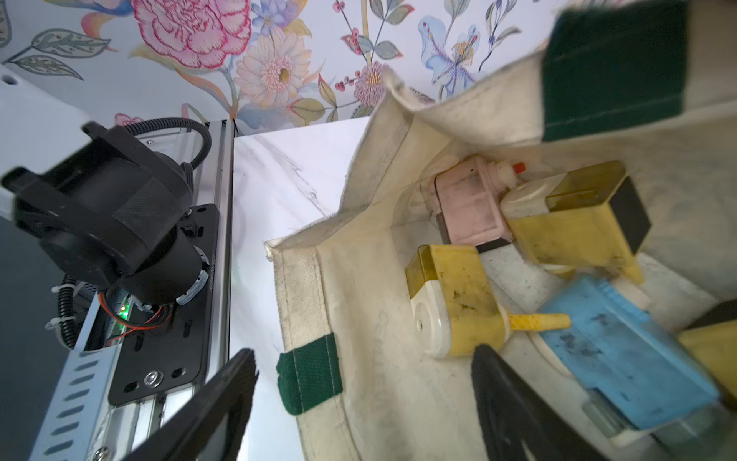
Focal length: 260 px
1. Which lateral direction should the tote at <625, 93> be displaced in so that it is horizontally centred in the frame, the camera remaining stationary? Format: JSON
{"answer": "left"}
2. right or left: where does the yellow sharpener at <461, 319> have to go to get to the tote at <625, 93>? Format: JSON
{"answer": "right"}
3. Avoiding the tote at <625, 93>: gripper up or down in frame? Format: JSON
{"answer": "down"}
4. From what you can see on screen, is the yellow sharpener at <461, 319> up or down from the tote at <625, 93>? Format: JSON
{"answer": "down"}
5. Does pushing the gripper 4.7cm ahead make its fingertips overshoot the tote at <625, 93>? Format: JSON
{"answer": true}
6. Destination is the tote at <625, 93>. Moving the yellow sharpener at <461, 319> there: closer to the camera or farther from the camera? Format: JSON
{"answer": "closer"}
